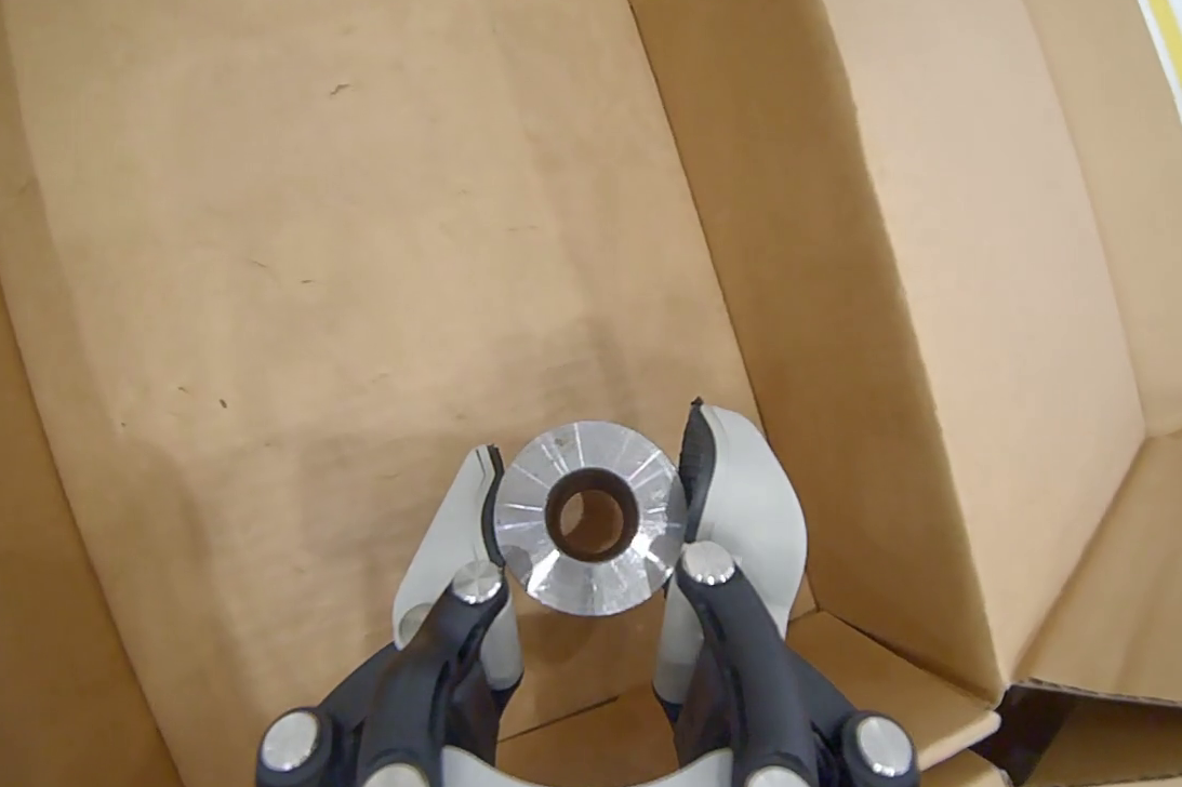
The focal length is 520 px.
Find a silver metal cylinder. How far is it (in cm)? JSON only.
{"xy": [578, 519], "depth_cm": 15.2}
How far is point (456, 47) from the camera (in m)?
0.15
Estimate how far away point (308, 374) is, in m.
0.15
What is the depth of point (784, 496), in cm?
10.2
